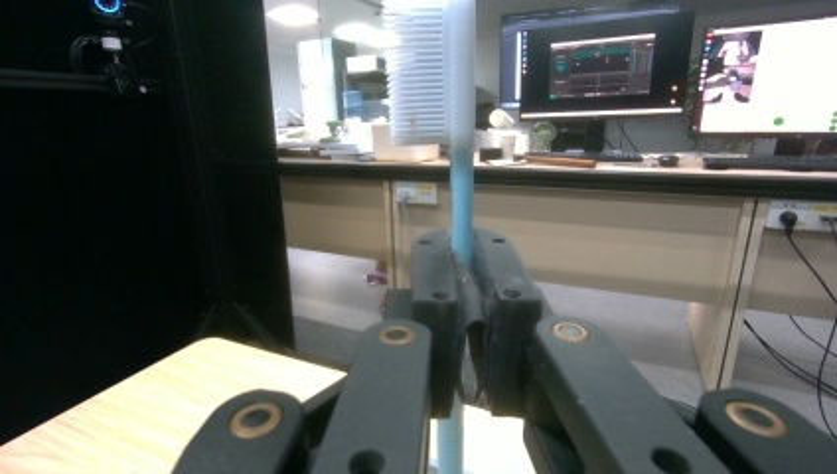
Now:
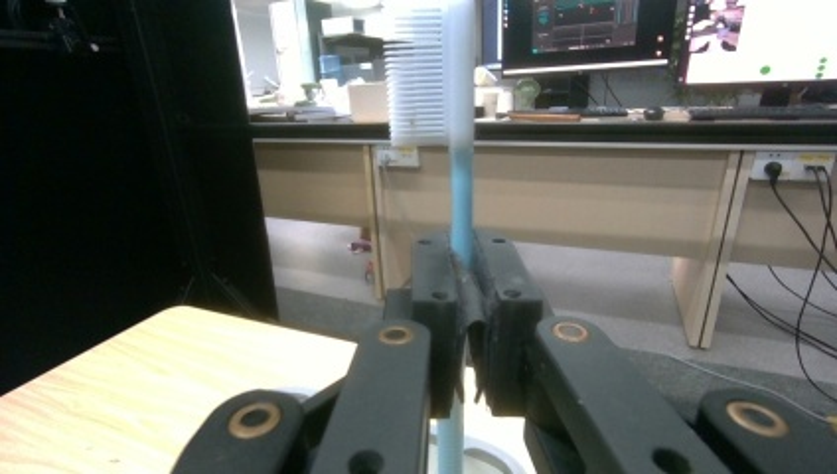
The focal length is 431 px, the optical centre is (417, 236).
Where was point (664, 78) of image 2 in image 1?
[678, 126]
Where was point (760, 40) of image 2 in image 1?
[774, 93]
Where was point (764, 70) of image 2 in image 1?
[778, 121]
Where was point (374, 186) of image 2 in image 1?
[392, 222]
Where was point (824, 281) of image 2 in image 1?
out of view
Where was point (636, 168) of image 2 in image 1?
[651, 213]
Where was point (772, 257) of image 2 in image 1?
[790, 306]
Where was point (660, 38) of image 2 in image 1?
[674, 87]
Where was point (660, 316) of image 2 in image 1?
[676, 361]
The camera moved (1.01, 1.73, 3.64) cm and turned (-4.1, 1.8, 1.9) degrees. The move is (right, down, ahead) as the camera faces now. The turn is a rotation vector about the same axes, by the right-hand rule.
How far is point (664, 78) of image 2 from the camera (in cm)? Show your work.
Match in image 1: (678, 126)
Lens distortion: small
Without the rotation = (678, 126) rotated by (4.1, -1.8, -1.9) degrees = (661, 86)
Parallax in y = 86 - 78 = 8 px, too small to triangulate
Depth ≈ 162.1 cm
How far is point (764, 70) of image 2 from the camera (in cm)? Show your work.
Match in image 1: (778, 121)
Lens distortion: small
Without the rotation = (778, 121) rotated by (4.1, -1.8, -1.9) degrees = (759, 79)
Parallax in y = 79 - 70 = 9 px, too small to triangulate
Depth ≈ 133.2 cm
